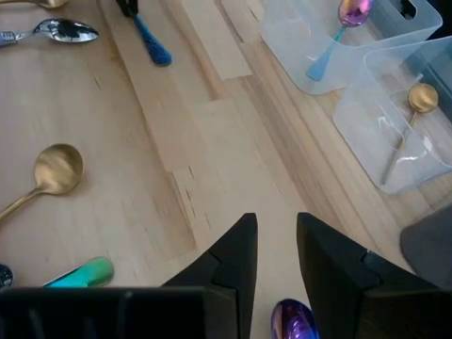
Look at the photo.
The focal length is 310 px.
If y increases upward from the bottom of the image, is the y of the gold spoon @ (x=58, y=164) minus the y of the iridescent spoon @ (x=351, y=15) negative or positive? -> negative
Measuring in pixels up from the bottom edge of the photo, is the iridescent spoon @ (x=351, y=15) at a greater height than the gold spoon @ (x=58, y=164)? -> yes
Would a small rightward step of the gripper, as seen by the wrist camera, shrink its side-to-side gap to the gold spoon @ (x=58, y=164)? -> no
